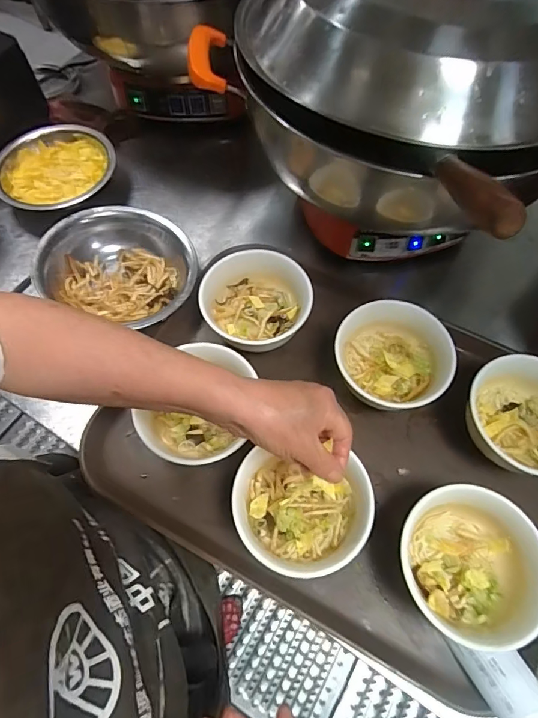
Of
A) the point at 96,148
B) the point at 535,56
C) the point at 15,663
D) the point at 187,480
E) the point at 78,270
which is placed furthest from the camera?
the point at 96,148

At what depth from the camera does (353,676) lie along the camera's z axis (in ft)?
3.595

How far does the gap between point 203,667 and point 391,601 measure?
7.45 inches

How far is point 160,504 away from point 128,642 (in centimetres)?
22.6

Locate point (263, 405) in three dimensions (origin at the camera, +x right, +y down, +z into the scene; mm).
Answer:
(-3, 33, 303)

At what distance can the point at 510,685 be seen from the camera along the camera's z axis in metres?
0.360

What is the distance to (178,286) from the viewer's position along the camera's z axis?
0.581 metres

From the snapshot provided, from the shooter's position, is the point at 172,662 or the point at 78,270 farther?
the point at 78,270

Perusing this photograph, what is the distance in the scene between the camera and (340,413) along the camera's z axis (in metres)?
0.334

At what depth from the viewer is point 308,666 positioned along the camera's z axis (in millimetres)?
1110

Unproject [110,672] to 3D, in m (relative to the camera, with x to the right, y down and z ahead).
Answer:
(-0.080, 0.159, 0.220)

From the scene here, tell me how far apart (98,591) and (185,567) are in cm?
20.5

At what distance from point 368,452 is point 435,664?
0.205 m

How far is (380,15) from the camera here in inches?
14.54

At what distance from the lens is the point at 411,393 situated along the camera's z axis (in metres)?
0.478

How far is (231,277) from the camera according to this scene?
543 millimetres

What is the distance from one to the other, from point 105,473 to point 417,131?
459 millimetres

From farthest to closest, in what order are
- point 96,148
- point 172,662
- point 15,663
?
point 96,148
point 172,662
point 15,663

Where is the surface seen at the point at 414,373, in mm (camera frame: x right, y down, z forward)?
(168, 17, 488)

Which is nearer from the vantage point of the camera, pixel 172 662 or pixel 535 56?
pixel 172 662

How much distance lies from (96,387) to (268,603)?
106.0 cm

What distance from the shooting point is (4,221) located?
2.165ft

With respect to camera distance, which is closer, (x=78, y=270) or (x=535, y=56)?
(x=535, y=56)
